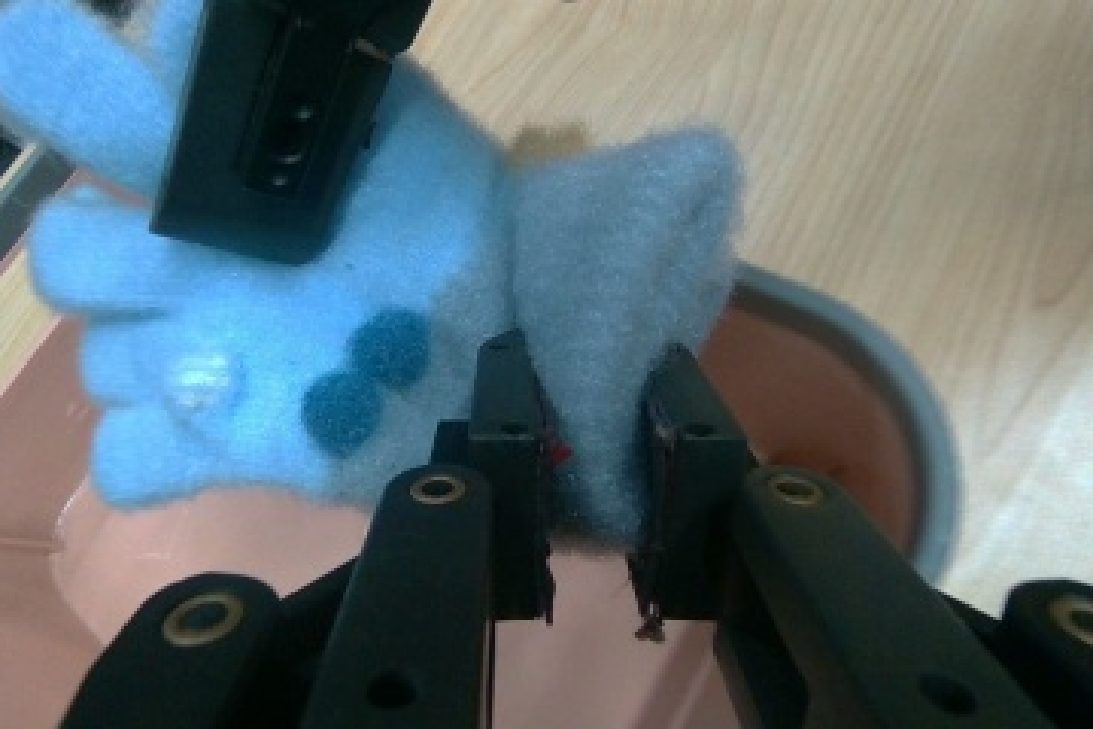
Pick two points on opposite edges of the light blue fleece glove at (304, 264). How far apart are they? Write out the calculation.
True size ≈ 11.0 cm
Edges: (32, 244), (722, 295)
Size in pixels = √((722 − 32)² + (295 − 244)²) = 692 px
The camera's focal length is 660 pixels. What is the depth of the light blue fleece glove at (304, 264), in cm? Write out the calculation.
Distance = focal length × true size ÷ size in pixels = 660 × 11.0 ÷ 692 = 10.5 cm
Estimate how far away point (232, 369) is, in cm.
11.0
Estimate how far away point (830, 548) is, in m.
0.062
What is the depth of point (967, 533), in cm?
17.6
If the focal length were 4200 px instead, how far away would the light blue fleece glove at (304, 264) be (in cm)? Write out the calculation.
Distance = focal length × true size ÷ size in pixels = 4200 × 11.0 ÷ 692 = 66.8 cm
